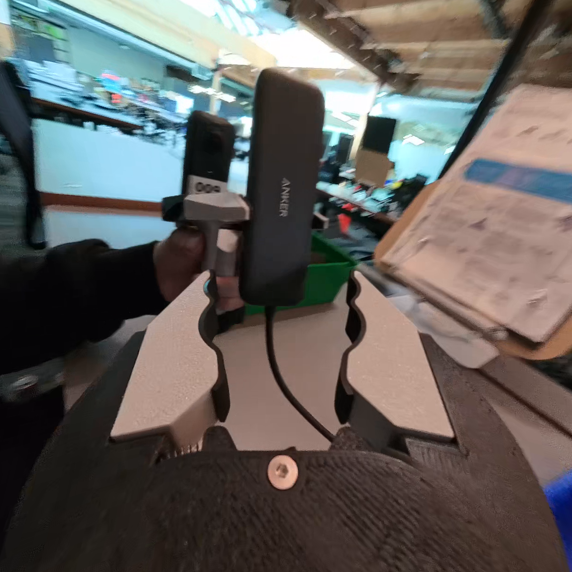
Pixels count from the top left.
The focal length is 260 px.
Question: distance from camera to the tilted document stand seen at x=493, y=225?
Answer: 46.8 centimetres

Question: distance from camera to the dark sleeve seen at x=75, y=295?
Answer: 25.4 centimetres

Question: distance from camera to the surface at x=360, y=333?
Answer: 9.0 centimetres

